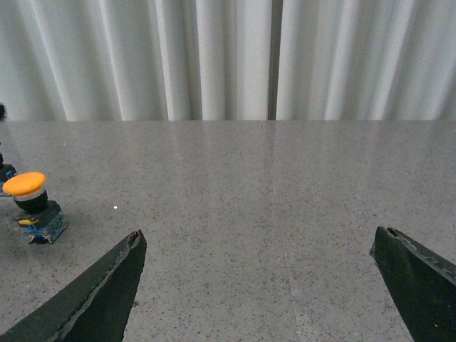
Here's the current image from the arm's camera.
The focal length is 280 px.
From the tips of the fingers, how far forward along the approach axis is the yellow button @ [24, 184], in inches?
Roughly 6.6 in ahead of the tips.
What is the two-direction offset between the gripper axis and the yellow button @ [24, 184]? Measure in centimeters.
You'd move 21.8 cm left and 8.5 cm down.
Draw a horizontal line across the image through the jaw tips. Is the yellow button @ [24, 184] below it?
No.
